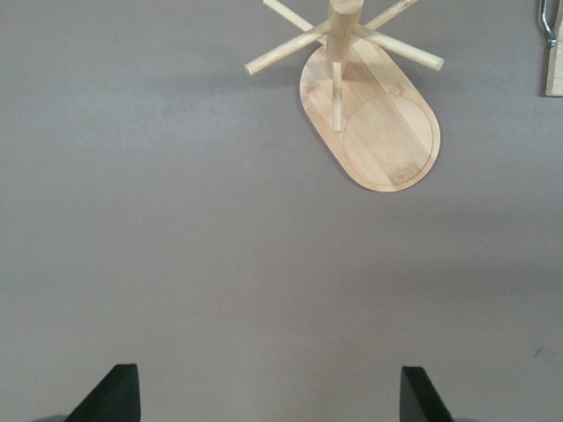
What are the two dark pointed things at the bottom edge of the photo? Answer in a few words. The gripper's fingers
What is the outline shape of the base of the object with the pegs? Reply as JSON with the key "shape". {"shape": "elongated oval with rounded ends"}
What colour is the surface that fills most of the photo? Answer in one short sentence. The surface is grey.
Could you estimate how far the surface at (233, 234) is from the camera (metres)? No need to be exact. 0.64
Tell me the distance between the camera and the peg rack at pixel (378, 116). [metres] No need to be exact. 0.59
